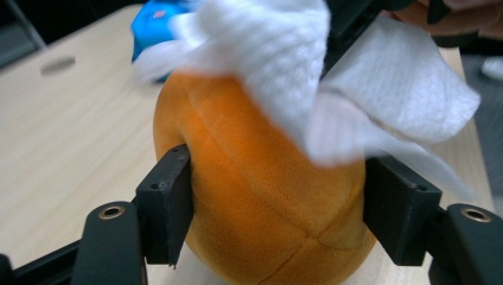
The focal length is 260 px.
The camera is 0.159 metres above the work surface.
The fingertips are 0.072 metres off the work surface.
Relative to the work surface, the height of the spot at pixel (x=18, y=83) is 0.000 metres.
